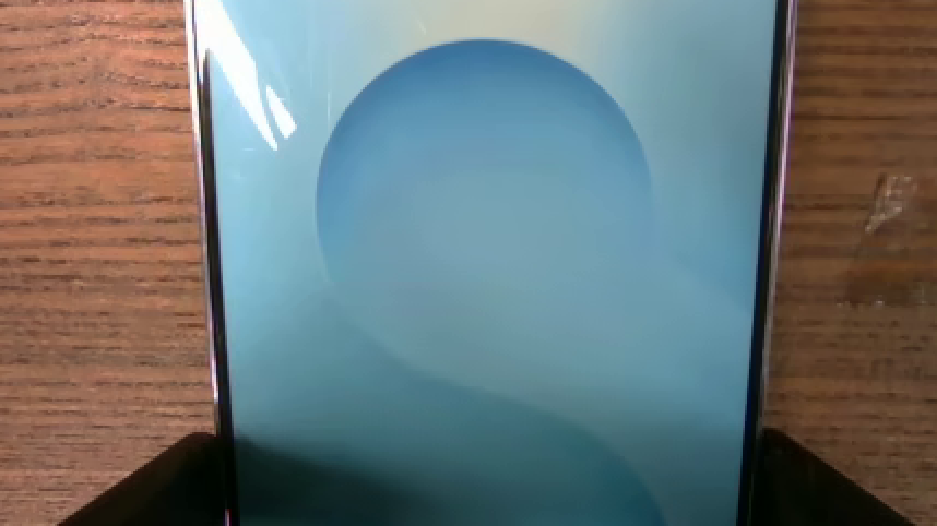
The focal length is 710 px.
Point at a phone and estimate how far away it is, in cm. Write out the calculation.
Position in the image: (492, 1)
Edges: (206, 220), (778, 220)
Apparent size = 778 − 206 = 572 px
Actual size ≈ 6.9 cm
Depth = focal length × actual size ÷ apparent size = 710 × 6.9 ÷ 572 = 8.6 cm
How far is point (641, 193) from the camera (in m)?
0.083
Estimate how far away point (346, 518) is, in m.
0.092
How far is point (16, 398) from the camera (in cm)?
10.4
